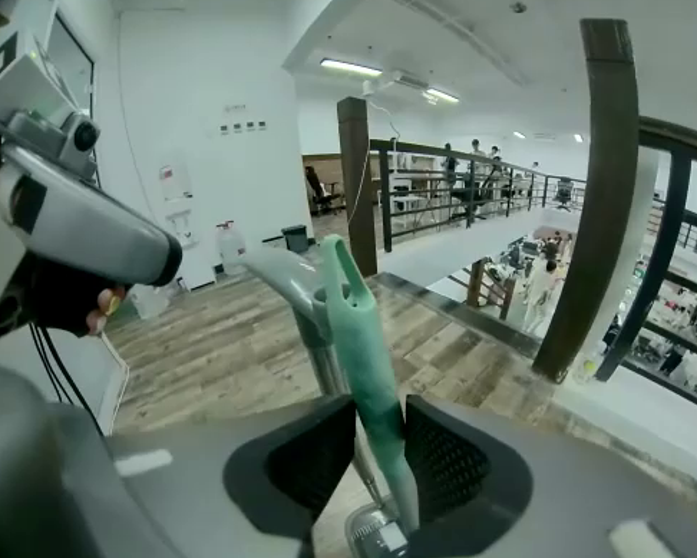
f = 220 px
please estimate depth for the broom at [360, 349]
=> About 0.09 m.
How much larger is the depth of the spot at [286, 233] than that of the spot at [208, 247]?
=> About 0.35 m.
At what distance from the camera does the spot at [504, 257] appear?
=> About 4.72 m.
Which object lies further away from the lens, the spot at [370, 390] or the spot at [554, 402]?
=> The spot at [554, 402].
